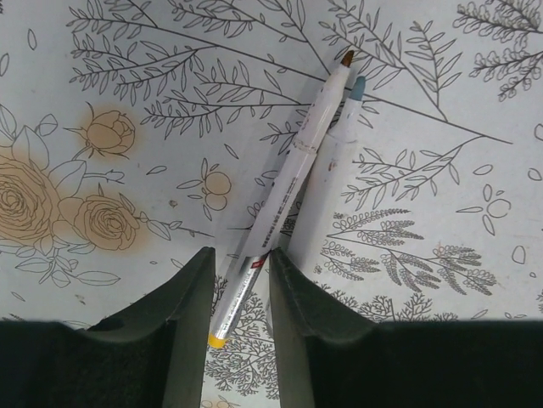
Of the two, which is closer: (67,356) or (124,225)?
(67,356)

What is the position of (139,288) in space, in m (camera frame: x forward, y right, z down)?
(0.165, -0.061, 0.039)

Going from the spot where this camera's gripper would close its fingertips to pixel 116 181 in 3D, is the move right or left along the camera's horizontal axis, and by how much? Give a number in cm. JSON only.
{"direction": "left", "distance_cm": 5.0}

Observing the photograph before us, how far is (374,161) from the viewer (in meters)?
0.136

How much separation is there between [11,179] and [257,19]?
0.117 m

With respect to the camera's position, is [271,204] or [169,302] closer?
[169,302]

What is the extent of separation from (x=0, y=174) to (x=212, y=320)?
0.109 metres

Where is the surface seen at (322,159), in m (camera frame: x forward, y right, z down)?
(0.129, 0.018, -0.015)

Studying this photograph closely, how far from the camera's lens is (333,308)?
0.284ft

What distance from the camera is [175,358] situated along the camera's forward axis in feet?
0.213

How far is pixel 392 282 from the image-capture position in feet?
0.519

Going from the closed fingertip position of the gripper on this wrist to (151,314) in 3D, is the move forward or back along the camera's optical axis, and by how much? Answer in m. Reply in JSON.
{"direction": "back", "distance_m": 0.070}

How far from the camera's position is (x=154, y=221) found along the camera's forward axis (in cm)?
14.9

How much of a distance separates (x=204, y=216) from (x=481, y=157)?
0.344 ft

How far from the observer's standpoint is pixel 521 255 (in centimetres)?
15.0

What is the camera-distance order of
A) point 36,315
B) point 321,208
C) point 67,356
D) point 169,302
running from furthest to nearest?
point 36,315 → point 321,208 → point 169,302 → point 67,356

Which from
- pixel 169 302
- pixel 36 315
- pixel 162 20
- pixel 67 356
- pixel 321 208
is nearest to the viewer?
pixel 67 356

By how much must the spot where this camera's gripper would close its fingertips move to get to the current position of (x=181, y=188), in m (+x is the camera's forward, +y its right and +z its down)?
(-0.006, -0.023, -0.027)

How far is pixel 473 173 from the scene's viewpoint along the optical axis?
13.6cm

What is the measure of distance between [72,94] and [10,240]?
78 millimetres

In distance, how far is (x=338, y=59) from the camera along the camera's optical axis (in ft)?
0.397

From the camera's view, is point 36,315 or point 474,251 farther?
point 36,315

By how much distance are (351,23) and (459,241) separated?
0.093 metres

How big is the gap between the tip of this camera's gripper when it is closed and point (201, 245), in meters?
0.018

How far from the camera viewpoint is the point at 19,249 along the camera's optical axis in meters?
0.158

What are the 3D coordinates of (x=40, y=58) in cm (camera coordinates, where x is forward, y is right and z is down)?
(12.3, -8.2, -5.1)

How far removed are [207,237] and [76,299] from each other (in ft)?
0.251
